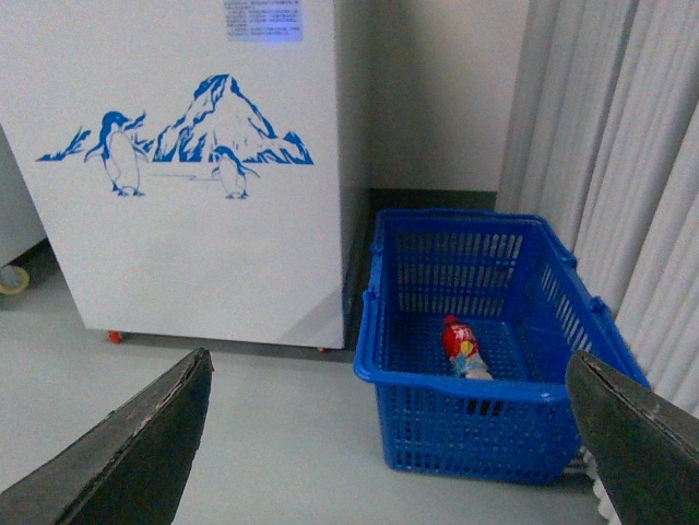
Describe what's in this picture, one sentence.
A blue basket with a small red and white item inside sits on a grey floor beside a large white cabinet printed with blue penguins and mountains, with dark gripper fingers at the lower edges.
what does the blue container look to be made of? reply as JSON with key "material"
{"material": "plastic"}
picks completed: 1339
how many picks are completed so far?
1339 picks
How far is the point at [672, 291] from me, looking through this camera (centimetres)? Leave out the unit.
45.8
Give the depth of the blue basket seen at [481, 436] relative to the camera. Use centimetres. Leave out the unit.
59.4
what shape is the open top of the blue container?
It's roughly rectangular.
